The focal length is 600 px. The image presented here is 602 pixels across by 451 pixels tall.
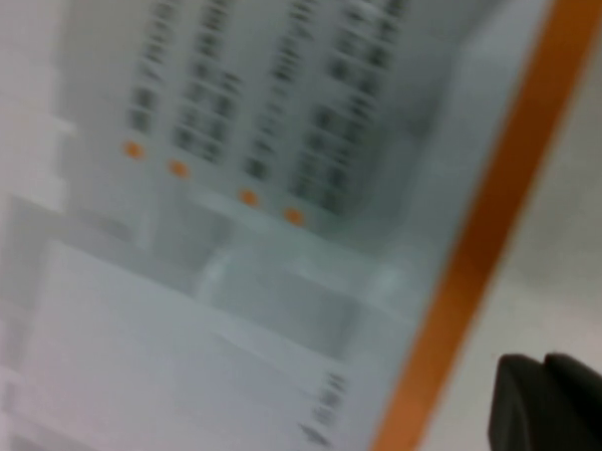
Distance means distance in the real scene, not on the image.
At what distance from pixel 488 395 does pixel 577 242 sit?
47mm

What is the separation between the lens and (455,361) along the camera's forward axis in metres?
0.16

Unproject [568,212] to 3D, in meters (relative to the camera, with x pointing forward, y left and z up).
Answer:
(0.153, -0.067, 0.003)

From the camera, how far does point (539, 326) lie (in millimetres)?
158

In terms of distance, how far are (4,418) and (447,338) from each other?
0.13 metres

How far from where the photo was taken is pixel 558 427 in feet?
0.28

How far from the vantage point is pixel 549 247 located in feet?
0.51

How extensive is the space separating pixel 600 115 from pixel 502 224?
0.113 ft

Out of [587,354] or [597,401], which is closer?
[597,401]

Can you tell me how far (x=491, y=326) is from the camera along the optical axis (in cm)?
16.0

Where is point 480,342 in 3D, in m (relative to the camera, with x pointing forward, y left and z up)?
(0.161, -0.048, -0.031)

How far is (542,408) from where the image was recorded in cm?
9.3

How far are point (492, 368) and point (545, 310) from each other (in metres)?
0.02

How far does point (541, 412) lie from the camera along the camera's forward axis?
91 millimetres

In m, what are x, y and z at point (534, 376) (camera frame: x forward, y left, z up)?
(0.103, -0.040, -0.026)

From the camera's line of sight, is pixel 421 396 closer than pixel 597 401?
No

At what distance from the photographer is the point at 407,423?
0.546 feet

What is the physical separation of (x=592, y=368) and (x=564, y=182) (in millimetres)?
49

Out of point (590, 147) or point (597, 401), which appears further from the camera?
point (590, 147)

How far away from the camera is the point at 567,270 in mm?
155
